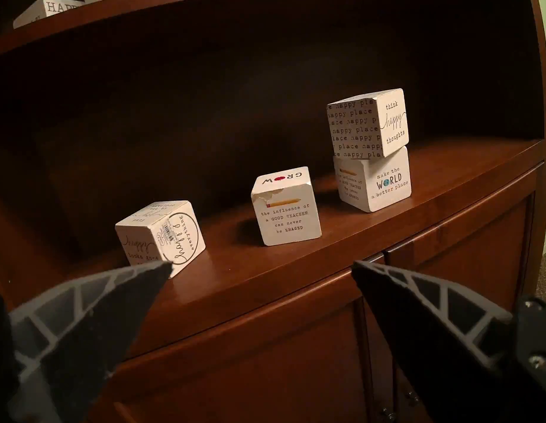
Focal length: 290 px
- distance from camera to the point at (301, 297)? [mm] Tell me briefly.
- I'd estimate 338 mm.
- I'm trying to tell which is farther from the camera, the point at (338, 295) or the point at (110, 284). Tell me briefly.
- I'd go with the point at (338, 295).
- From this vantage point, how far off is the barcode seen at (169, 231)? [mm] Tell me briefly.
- Approximately 355 mm.
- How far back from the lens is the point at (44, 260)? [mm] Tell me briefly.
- Close to 378 mm.
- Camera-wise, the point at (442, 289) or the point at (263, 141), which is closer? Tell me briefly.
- That would be the point at (442, 289).
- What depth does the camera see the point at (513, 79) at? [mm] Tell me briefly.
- About 476 mm from the camera.
